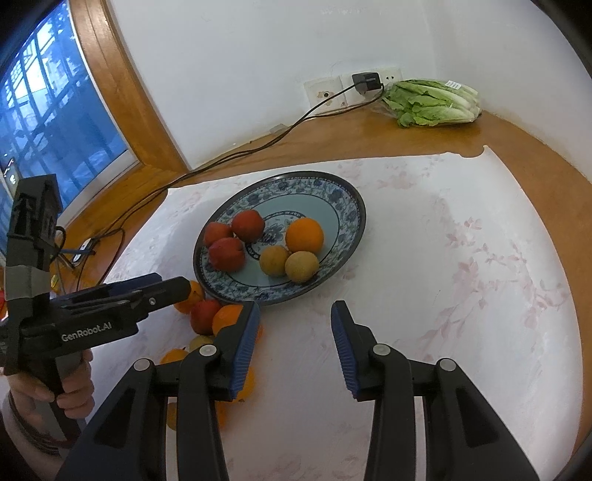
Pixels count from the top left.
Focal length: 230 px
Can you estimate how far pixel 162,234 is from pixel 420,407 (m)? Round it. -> 0.37 m
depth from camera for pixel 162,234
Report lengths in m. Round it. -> 0.31 m
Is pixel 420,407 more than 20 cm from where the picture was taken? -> no
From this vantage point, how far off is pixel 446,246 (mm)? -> 158 mm
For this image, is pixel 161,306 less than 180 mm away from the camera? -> yes
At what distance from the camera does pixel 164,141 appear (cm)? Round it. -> 41 cm
